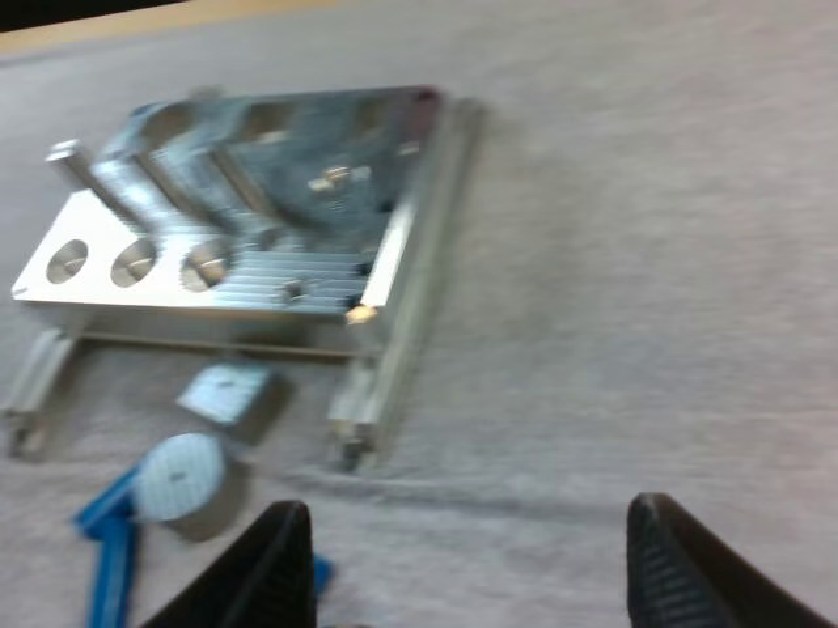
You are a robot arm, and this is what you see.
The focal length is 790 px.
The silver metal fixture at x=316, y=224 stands 95 mm high.
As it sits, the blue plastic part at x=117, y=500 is 16 mm tall.
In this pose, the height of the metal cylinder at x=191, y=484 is 28 mm.
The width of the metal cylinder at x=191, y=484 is 57 mm.
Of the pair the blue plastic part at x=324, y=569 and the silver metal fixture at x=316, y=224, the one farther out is the silver metal fixture.
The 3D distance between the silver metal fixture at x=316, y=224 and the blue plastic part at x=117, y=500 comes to 185 mm.
